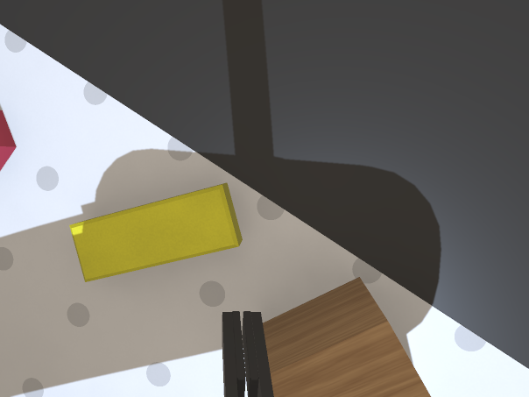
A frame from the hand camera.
how far is the hand from the block at column 339, row 349 at the finger tips
Give it in cm. Answer in JSON.
=> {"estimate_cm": 3}
Does the ray from the fingers go within 2 cm of the block at column 157, row 233? Answer in JSON.
=> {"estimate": false}
After a 10 cm push forward along its pointing axis, is the end effector still shy of the block at column 157, row 233? Answer in JSON.
=> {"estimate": false}
Is the point at column 236, row 4 less than 21 cm away from the gripper tips or not? Answer in JSON.
=> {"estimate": true}
In the wrist camera image, what side-to-side and up-down translation aligns the tool tip with the point at column 461, row 347 (cm)? Answer in JSON. Use signs: + is left and down.
=> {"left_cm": -9, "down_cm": 3}
In the wrist cam view, is the point at column 226, row 41 up or down from where the gripper points, and by how much (cm)? Answer in JSON. Count down as positive.
=> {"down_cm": -7}
How far must the jaws travel forward to reach the level of the point at column 461, row 347 (cm)? Answer in JSON.
=> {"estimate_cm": 2}
